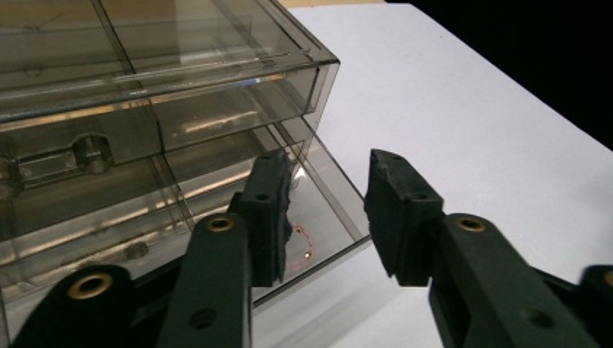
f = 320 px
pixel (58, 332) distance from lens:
4.9 centimetres
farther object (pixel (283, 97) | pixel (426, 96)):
Pixel (426, 96)
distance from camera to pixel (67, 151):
10.3 centimetres
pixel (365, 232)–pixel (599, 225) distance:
26.0 centimetres
